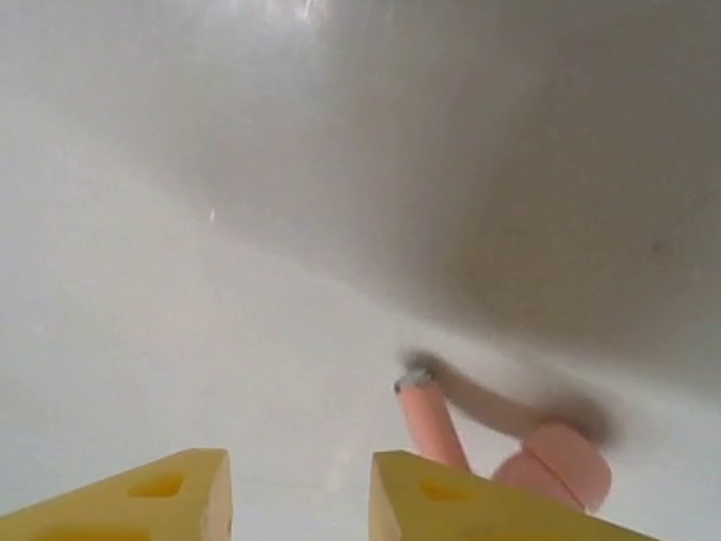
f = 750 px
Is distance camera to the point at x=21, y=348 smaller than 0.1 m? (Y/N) N.
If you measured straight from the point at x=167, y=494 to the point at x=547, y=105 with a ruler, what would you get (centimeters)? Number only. 5.6
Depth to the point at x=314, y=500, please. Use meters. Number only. 0.151
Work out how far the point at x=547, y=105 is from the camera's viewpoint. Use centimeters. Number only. 7.6
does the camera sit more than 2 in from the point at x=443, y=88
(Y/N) Y.
